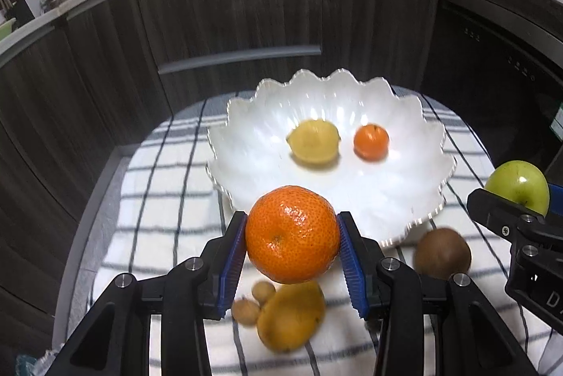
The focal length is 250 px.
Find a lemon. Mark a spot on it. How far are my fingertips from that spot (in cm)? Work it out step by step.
Where the fingertips would meet: pixel (291, 219), depth ≈ 13.1 cm
Lemon: pixel (314, 141), depth ≈ 28.4 cm
Forward = object depth - fingertip depth = 28.4 - 13.1 = 15.3 cm
Right of the fingertips ≈ 2.6 cm
Down from the fingertips ≈ -5.1 cm
Total distance = sqrt(forward^2 + right^2 + down^2) = sqrt(15.3^2 + 2.6^2 + (-5.1)^2) = 16.3 cm
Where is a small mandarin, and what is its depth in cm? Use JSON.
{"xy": [371, 142], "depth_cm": 30.0}
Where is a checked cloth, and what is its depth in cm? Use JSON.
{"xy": [166, 203], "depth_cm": 28.6}
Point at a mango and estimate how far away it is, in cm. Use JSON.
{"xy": [293, 316], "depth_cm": 16.5}
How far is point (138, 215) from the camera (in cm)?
27.3
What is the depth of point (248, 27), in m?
0.705
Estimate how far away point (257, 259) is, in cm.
10.1
